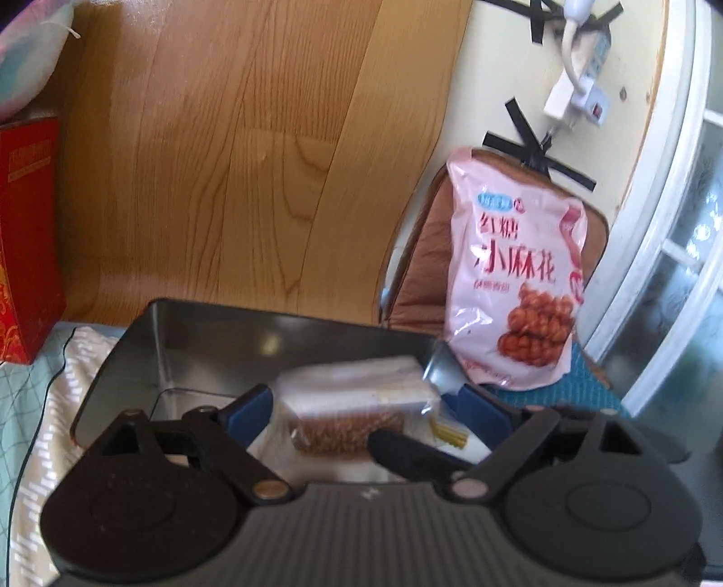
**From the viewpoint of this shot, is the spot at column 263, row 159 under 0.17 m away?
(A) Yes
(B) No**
(B) No

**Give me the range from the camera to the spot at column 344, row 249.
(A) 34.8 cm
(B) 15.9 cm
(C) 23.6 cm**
(A) 34.8 cm

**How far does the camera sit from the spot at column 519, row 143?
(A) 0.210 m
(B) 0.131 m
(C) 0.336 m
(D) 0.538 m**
(C) 0.336 m

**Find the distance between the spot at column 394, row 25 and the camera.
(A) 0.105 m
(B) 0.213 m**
(B) 0.213 m

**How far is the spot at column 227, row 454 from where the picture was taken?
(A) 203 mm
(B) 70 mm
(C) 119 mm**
(B) 70 mm

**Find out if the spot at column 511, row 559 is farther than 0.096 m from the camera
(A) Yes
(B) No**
(B) No

